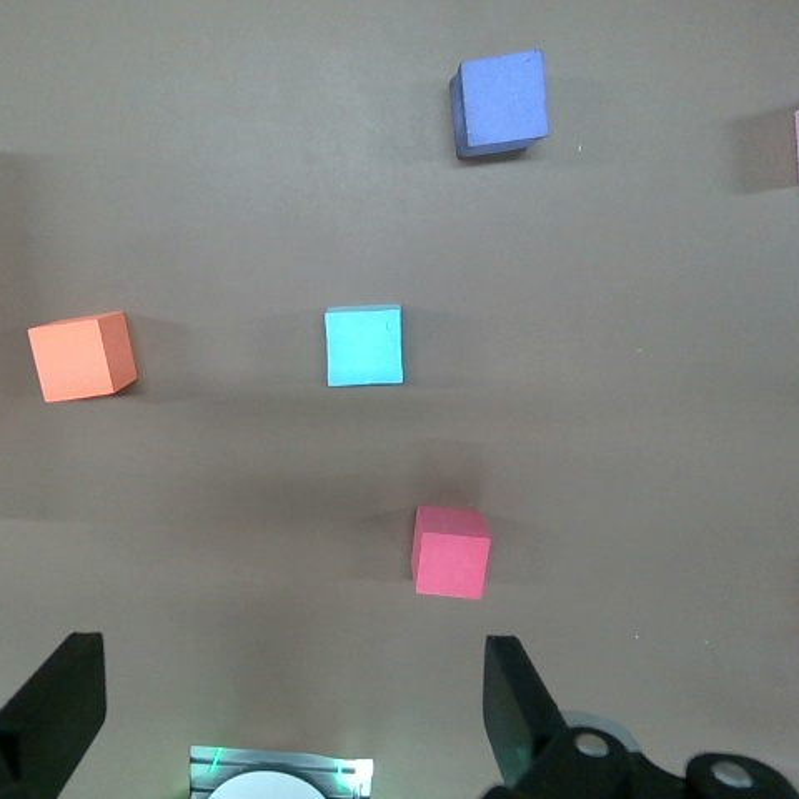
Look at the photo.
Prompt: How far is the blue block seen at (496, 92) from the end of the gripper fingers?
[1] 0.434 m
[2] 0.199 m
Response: 1

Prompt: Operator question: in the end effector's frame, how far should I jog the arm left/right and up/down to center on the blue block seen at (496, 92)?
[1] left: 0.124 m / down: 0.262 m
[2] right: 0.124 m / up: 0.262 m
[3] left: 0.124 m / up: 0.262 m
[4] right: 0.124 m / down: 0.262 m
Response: 2

